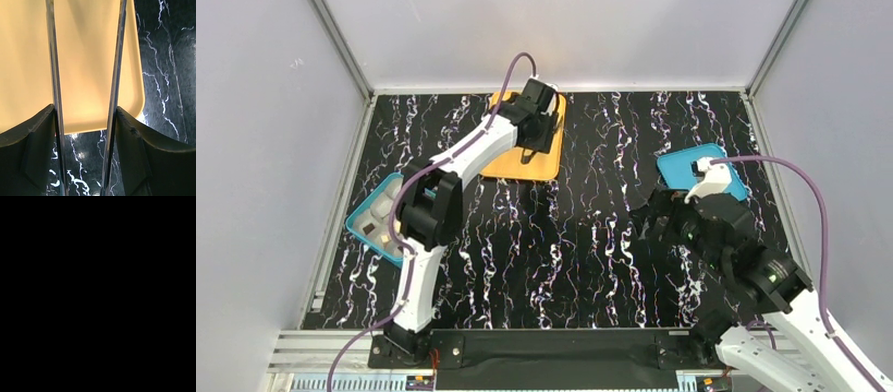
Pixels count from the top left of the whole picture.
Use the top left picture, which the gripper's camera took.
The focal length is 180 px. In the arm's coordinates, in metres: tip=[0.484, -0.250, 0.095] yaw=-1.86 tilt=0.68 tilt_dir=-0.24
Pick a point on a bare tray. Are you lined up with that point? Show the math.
Bare tray: pixel (0, 58)
Where the gripper would land if lowered straight down: (88, 91)
Error right in the picture ≈ -0.111 m
Error up in the picture ≈ 0.040 m
Picture right, in the arm's axes = (cos(yaw), sin(yaw)) = (cos(-1.86), sin(-1.86)) = (-0.285, -0.958)
Picture up, in the arm's axes = (-sin(yaw), cos(yaw)) = (0.958, -0.285)
Move = error right × picture right + error up × picture up = -0.111 × (-0.285, -0.958) + 0.040 × (0.958, -0.285) = (0.070, 0.095) m
New position = tip + move = (0.484, -0.250) + (0.070, 0.095) = (0.554, -0.155) m
Length of the move = √(0.070² + 0.095²) = 0.118 m
Lined up (within 0.02 m)? 0.118 ≥ 0.02, so no
